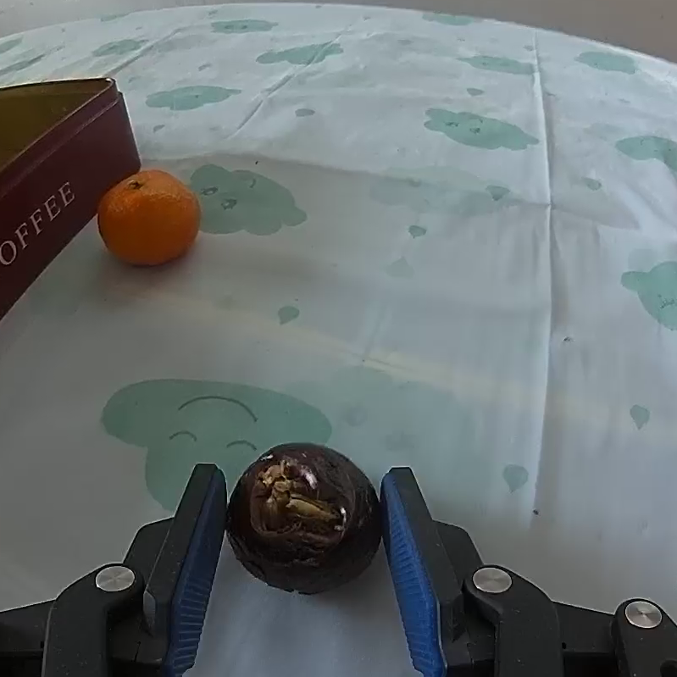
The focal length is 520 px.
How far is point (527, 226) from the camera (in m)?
0.204
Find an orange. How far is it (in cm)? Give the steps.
Location: (149, 215)
Edges: (105, 243), (194, 195)
Span in the image = sqrt((194 - 105)^2 + (243 - 195)^2) = 101 px
True span ≈ 3.9 cm
Depth = focal length * true span / span in the image = 520 * 3.9 / 101 = 20.1 cm
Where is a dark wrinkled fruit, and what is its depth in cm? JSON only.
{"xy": [304, 513], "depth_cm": 10.7}
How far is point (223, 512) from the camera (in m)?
0.113
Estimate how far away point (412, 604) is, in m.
0.084
